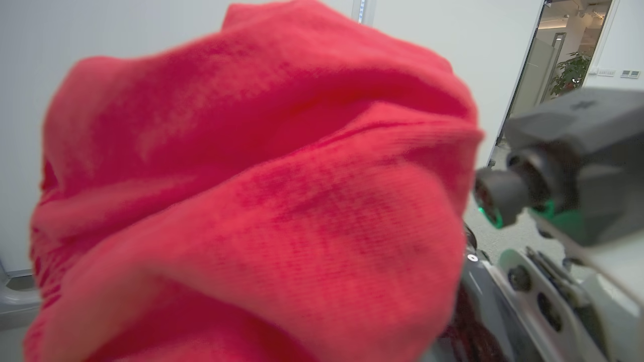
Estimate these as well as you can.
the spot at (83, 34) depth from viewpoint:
0.502 m
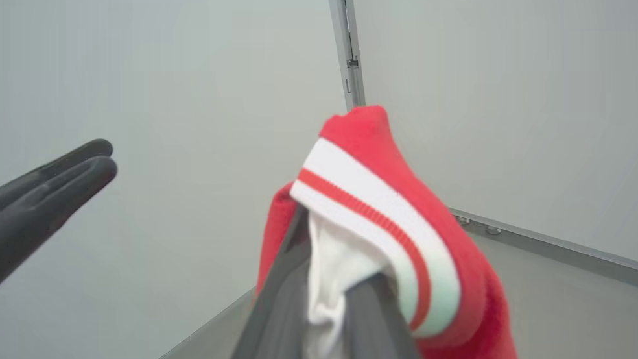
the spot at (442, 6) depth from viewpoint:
0.672 m
